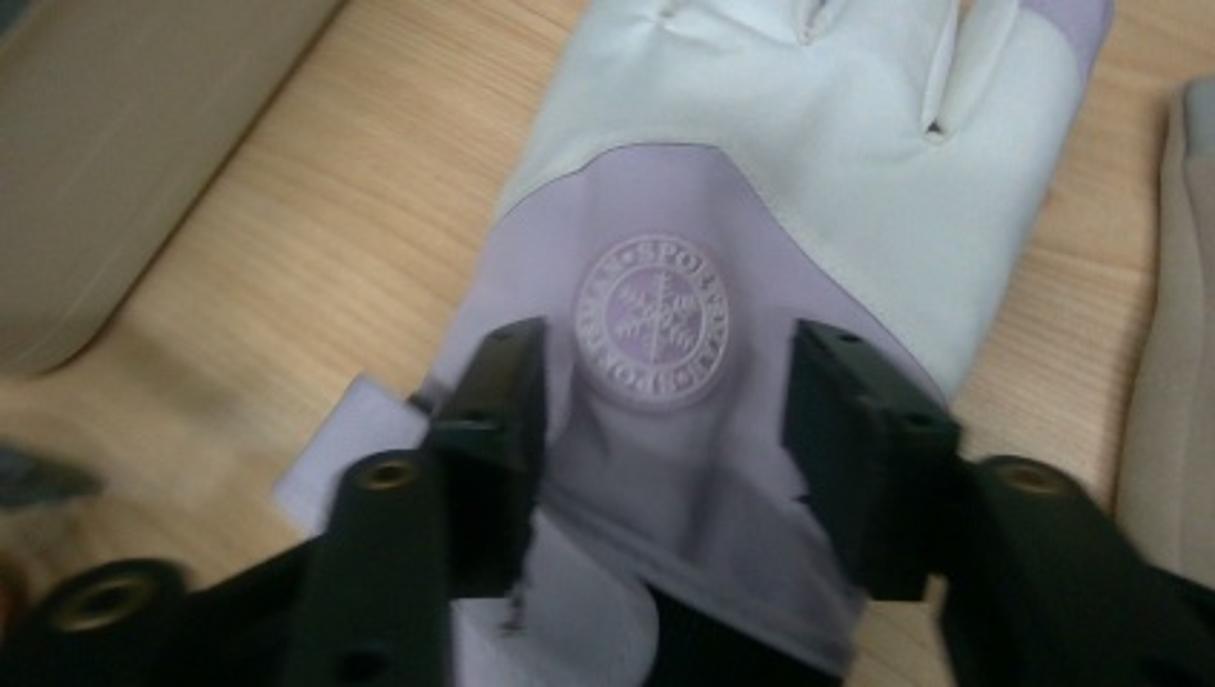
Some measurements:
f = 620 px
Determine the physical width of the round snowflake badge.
~2.2 cm
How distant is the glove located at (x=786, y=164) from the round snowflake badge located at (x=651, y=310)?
~4.3 cm
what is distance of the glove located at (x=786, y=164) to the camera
~11.2 cm
